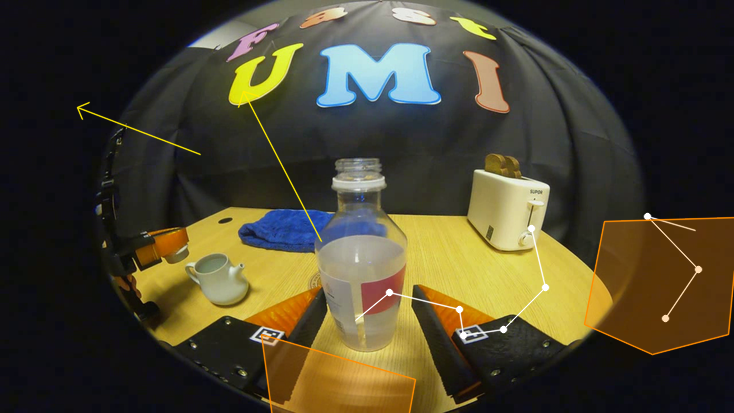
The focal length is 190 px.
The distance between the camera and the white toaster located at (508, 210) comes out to 259 mm.
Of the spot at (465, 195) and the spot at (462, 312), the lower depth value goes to the spot at (462, 312).
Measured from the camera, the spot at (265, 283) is 239 mm away.
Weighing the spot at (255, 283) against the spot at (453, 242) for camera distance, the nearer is the spot at (255, 283).
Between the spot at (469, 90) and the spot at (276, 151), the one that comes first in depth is the spot at (469, 90).
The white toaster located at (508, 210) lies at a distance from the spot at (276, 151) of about 636 mm.
